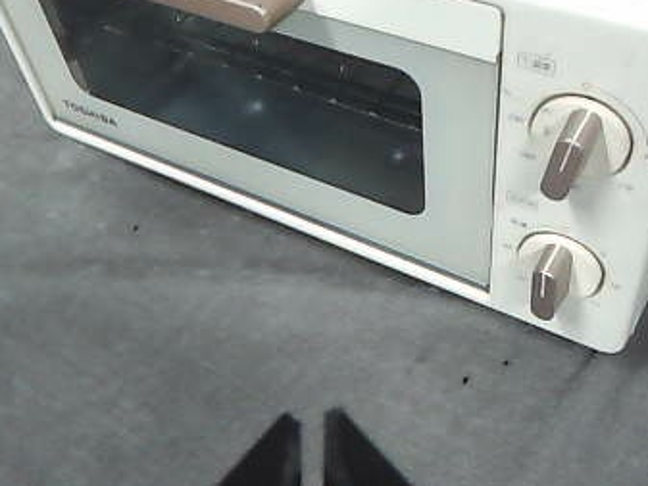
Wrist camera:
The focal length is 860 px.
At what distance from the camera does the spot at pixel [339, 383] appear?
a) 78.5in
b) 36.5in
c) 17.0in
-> c
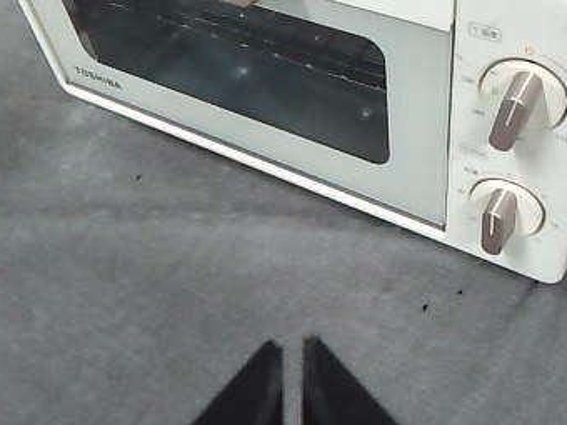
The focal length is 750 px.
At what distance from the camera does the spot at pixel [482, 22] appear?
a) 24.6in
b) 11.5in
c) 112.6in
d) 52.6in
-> b
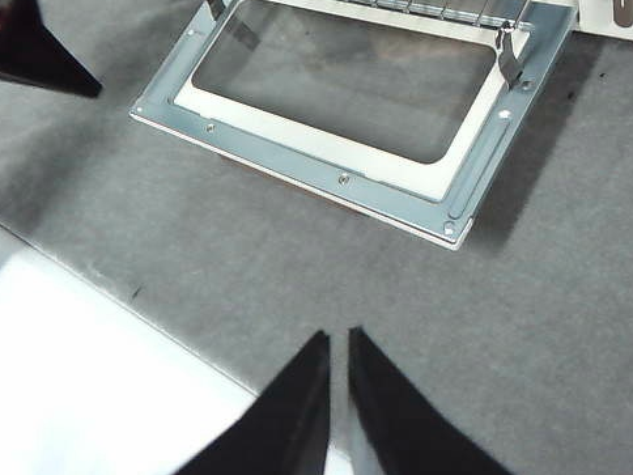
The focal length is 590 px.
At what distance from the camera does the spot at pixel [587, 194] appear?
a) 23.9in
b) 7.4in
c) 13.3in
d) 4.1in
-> c
